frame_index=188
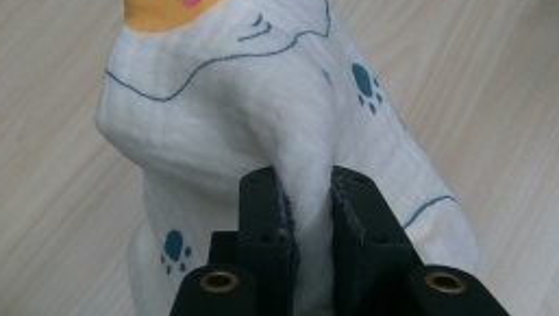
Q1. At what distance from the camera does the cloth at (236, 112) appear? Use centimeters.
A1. 11.0

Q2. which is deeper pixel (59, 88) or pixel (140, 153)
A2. pixel (59, 88)

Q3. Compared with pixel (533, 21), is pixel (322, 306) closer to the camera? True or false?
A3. True

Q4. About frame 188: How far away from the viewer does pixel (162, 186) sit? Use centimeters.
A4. 15.3

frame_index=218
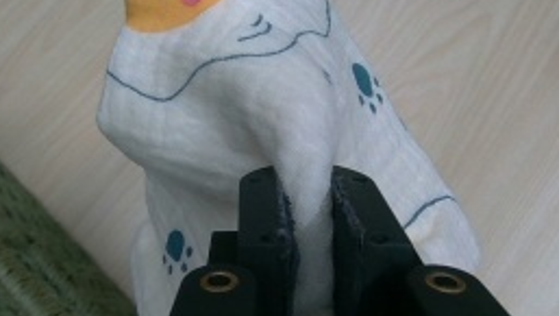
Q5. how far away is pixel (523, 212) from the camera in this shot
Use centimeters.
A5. 29.4

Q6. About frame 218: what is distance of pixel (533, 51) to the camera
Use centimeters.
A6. 33.4

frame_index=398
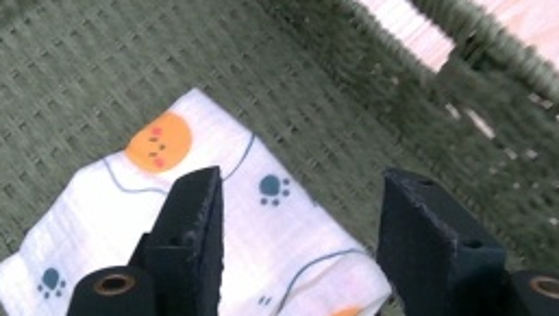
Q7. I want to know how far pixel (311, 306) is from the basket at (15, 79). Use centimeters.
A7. 20.7

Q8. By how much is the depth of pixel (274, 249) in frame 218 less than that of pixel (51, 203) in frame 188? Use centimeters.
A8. 20.5

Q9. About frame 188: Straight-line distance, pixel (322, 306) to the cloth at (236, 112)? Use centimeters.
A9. 4.7

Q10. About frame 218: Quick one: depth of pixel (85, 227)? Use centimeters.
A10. 30.3

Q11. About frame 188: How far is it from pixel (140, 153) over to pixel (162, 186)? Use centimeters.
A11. 2.3

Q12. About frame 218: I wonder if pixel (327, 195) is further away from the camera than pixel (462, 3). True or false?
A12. False

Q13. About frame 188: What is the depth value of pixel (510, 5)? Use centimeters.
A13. 32.1

